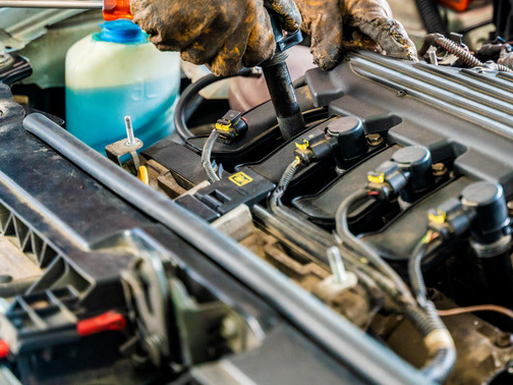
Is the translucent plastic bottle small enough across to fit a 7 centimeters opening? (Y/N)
N

